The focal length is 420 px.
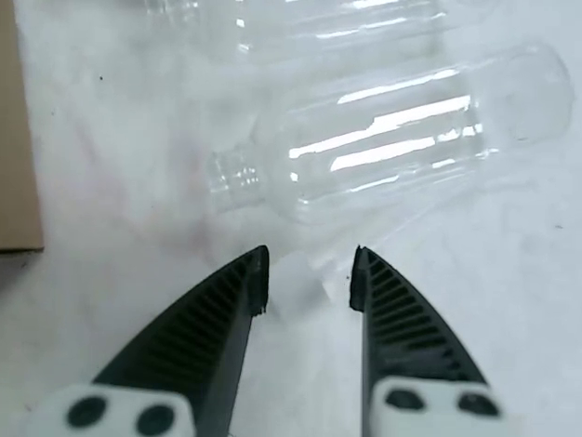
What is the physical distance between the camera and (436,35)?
178mm

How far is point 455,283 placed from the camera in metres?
0.166

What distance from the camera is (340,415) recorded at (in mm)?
152

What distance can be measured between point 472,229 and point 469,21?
0.091 m

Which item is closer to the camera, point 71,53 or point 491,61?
point 71,53

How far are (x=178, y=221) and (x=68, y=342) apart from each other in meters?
0.052

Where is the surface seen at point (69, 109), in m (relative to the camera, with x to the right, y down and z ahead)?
(-0.076, -0.038, 0.147)

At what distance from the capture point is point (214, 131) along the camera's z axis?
156 millimetres

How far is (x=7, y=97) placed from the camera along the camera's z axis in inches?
5.17

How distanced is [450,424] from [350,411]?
0.088 metres

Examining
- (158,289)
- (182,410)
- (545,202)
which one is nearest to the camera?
(182,410)

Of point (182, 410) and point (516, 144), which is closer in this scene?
point (182, 410)

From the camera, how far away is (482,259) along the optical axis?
0.557ft

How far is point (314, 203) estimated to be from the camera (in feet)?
0.523

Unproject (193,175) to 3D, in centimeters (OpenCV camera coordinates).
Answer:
(-3.5, -1.6, 15.3)

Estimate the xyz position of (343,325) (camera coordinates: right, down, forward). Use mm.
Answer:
(20, 40, 156)

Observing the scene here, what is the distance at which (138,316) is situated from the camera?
0.471ft

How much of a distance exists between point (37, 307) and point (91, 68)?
83 millimetres

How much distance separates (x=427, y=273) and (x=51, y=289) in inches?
5.30

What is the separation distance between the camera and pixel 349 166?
0.164 meters

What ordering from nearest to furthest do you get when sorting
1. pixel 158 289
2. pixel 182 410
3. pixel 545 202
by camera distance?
pixel 182 410, pixel 158 289, pixel 545 202

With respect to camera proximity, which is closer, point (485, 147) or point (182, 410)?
point (182, 410)

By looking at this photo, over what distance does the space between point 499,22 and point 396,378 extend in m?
0.173
